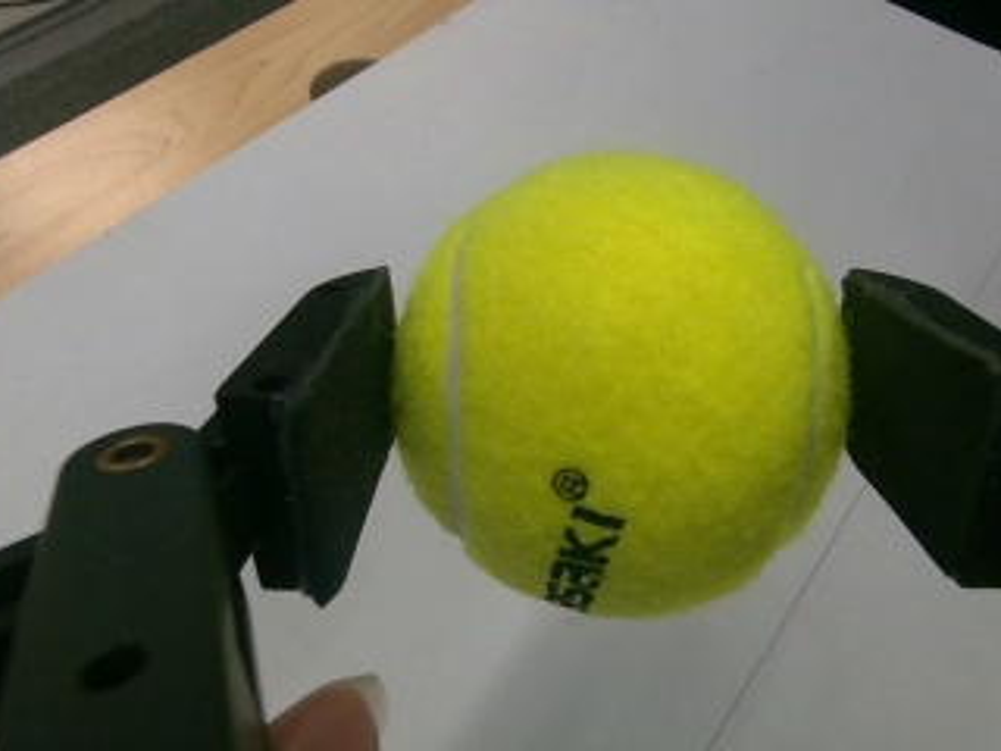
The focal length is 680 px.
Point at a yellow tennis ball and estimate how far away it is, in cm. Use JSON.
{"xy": [620, 380], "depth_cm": 8.4}
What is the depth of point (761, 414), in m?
0.087
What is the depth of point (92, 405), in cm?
23.8
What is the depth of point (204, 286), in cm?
26.8
